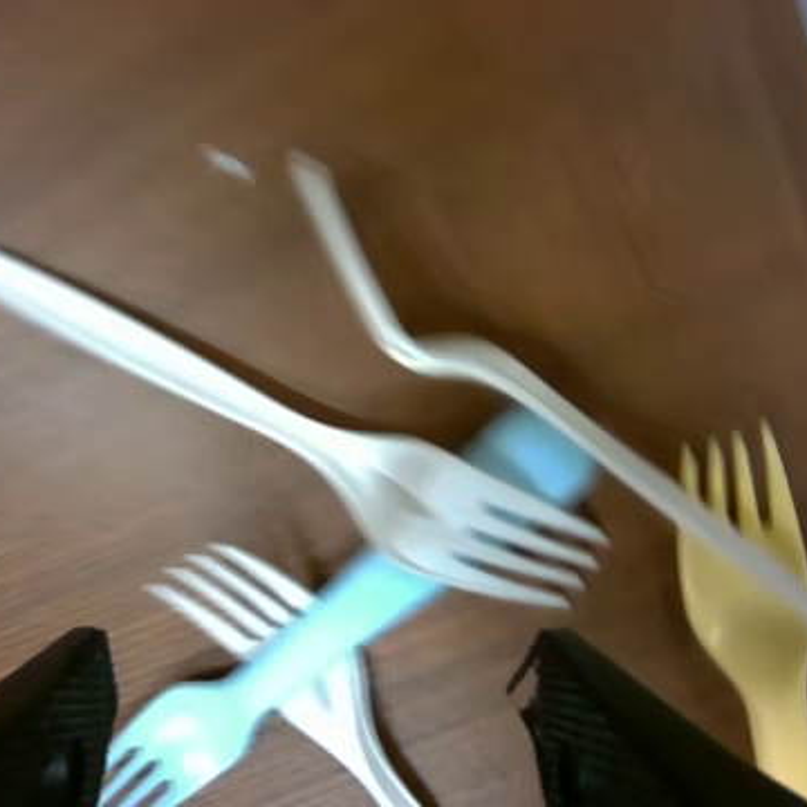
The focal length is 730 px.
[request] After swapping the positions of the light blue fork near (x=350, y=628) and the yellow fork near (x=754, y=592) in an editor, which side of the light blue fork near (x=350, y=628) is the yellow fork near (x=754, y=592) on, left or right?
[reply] left
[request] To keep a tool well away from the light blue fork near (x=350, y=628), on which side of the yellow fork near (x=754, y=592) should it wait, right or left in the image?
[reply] right
